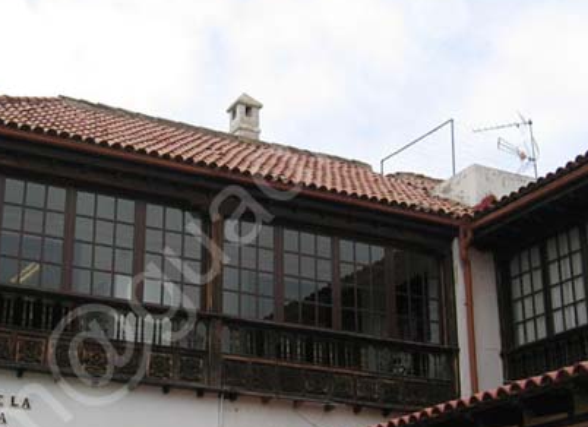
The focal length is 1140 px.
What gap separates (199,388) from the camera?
14.7 meters

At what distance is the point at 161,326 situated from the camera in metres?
14.8

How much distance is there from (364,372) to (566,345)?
108 inches

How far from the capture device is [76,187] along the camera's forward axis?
48.9ft

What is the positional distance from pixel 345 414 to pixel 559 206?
403cm

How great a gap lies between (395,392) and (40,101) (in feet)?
23.6

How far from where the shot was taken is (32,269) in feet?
46.8

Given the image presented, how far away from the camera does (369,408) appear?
1582 centimetres

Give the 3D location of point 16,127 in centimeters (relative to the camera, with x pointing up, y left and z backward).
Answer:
(107, 347, -1423)

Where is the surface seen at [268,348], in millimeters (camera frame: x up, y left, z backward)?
(-1827, 346, -15434)

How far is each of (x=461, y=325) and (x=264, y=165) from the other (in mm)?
3758

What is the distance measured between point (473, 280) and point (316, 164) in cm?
439

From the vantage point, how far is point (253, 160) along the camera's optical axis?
17754 millimetres

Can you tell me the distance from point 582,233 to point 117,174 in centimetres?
628

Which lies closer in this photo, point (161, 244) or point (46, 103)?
point (161, 244)

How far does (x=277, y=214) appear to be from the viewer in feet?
52.9

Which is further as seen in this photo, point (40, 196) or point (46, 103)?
point (46, 103)

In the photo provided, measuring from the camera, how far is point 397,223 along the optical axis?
16873mm

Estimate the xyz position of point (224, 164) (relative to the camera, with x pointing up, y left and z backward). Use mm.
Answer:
(680, 965, -15877)

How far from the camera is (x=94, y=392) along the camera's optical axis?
1419 centimetres
